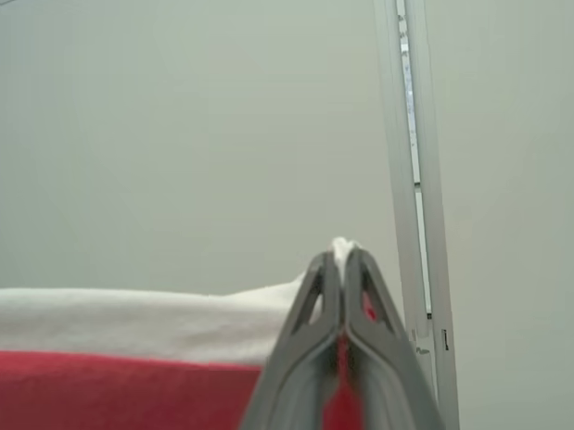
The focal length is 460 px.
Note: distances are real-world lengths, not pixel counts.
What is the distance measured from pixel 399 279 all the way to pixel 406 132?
0.723 feet

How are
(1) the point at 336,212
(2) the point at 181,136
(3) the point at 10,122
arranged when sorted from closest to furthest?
(1) the point at 336,212 < (2) the point at 181,136 < (3) the point at 10,122

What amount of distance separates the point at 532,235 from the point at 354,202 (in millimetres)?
258

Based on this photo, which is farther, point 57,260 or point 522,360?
point 57,260

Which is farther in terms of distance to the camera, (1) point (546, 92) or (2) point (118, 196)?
(2) point (118, 196)

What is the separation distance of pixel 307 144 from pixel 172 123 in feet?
0.835

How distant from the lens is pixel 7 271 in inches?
37.52

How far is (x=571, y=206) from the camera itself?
1.925ft

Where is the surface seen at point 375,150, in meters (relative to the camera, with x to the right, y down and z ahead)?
(0.135, -0.099, 0.694)

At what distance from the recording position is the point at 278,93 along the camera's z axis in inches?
29.74

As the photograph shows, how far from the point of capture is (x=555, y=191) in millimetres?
596

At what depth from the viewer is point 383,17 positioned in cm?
69.8

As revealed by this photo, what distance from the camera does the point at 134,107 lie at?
0.853m

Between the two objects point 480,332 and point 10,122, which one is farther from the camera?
point 10,122

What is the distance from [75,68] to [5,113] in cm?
19.3

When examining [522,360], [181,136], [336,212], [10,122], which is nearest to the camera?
[522,360]

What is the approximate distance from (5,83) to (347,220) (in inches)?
30.00

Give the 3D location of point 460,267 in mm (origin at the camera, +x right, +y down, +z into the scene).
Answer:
(249, 75, 638)

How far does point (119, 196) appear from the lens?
0.859 metres

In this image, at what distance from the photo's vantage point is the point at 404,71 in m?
0.684

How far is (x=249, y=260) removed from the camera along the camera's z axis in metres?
0.762

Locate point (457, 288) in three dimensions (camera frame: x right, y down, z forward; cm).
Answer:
(24.5, 10.6, 63.7)

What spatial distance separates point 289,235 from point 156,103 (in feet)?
1.133
